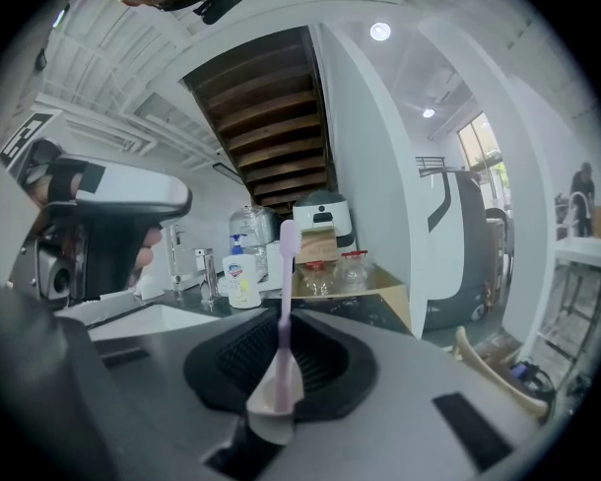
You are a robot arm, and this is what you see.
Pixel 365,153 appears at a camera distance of 0.82m.
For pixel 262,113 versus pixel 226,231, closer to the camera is pixel 262,113.
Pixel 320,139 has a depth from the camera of 1.58m.
